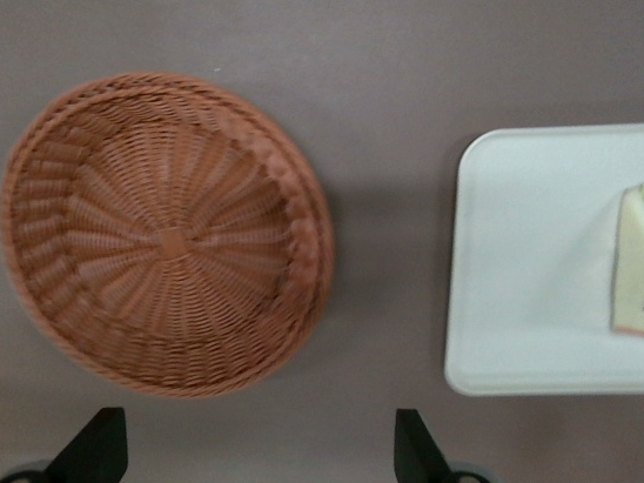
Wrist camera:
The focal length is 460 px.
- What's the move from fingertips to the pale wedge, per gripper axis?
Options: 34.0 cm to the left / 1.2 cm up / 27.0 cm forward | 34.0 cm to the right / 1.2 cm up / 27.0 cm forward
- 34.0 cm to the right / 1.2 cm up / 27.0 cm forward
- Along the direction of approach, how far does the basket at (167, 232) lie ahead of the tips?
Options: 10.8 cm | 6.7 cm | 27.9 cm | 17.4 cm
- 27.9 cm
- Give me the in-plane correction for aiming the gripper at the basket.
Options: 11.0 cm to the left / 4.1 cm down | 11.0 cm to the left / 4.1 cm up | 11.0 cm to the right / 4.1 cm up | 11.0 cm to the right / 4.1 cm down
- 11.0 cm to the left / 4.1 cm up
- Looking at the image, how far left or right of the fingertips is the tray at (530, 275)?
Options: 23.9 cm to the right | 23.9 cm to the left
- 23.9 cm to the right
